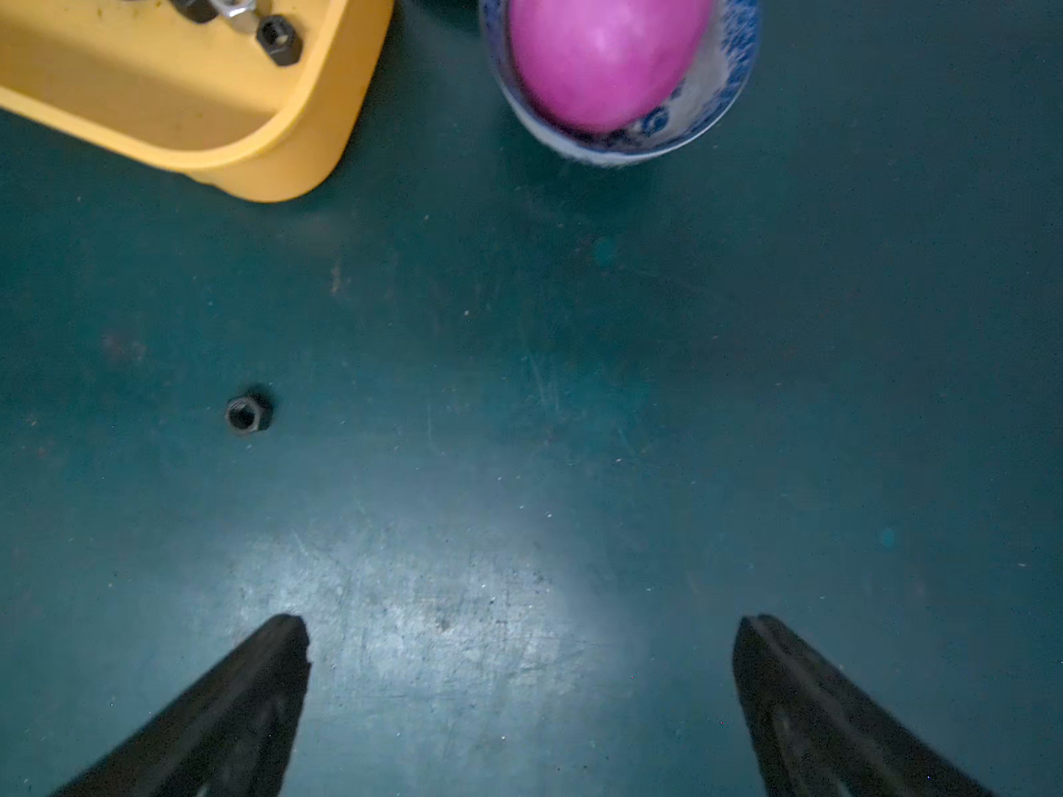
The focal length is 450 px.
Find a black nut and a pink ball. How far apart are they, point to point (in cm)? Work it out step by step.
Black nut: pixel (250, 410), depth: about 22.8 cm
Pink ball: pixel (604, 56), depth: about 17.7 cm
Difference in the image plane: about 21.5 cm
Depth difference = 22.8 - 17.7 = 5.1 cm
Total distance = sqrt(difference in the image plane^2 + depth difference^2) = sqrt(21.5^2 + 5.1^2) = 22.1 cm
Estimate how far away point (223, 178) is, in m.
0.19
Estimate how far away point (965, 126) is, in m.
0.25
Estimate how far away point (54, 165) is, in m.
0.23
